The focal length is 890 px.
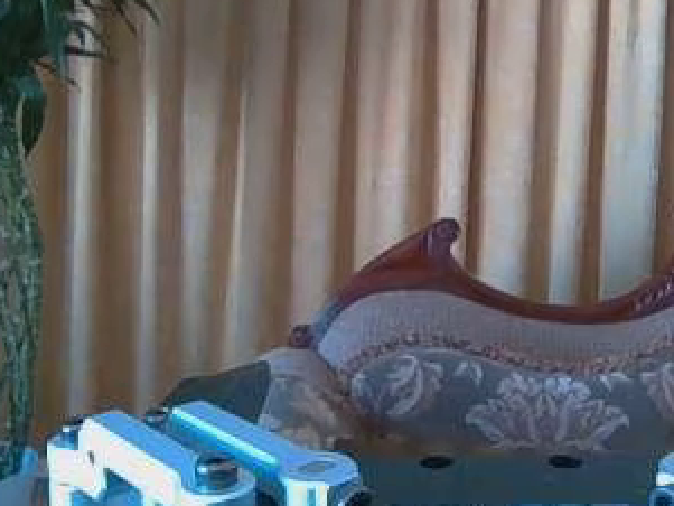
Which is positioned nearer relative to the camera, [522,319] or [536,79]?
[522,319]

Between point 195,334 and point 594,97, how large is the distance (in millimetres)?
1343

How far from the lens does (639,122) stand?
2388 millimetres

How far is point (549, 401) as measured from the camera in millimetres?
1732

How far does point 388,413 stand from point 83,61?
1.418 meters

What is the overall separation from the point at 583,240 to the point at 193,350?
1175mm

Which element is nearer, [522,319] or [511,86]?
[522,319]

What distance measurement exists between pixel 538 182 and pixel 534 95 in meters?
0.250

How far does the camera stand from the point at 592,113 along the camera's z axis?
243.9cm

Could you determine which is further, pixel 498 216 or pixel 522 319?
pixel 498 216

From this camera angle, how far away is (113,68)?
2578mm

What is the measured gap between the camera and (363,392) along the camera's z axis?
1753 mm

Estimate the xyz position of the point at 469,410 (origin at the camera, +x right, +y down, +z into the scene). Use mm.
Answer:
(258, 303, 1718)

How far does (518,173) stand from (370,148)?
42.9 centimetres

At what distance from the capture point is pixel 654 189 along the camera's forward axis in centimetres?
241.1

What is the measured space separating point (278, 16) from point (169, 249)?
739 mm

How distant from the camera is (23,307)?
1.996 m

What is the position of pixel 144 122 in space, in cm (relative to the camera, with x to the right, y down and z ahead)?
(-54.5, -37.8, 257.4)

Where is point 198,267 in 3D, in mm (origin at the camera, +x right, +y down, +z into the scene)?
(-396, 37, 2639)

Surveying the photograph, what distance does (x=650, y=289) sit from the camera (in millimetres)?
1949

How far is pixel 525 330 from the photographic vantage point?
6.384 ft
